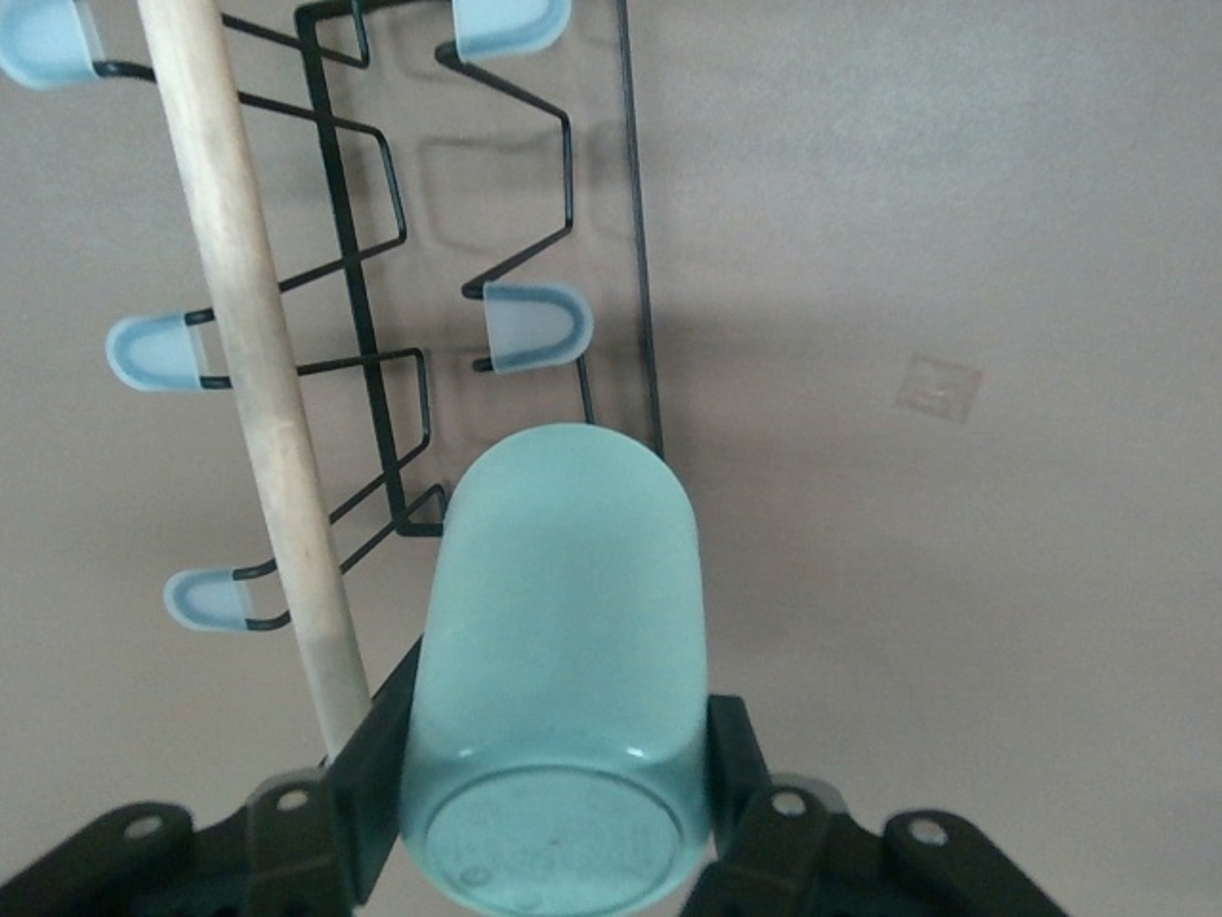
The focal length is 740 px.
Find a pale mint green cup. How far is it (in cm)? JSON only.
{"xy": [554, 797], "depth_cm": 11.9}
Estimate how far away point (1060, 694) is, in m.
0.338
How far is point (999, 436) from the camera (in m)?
0.307
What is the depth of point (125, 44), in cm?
19.0
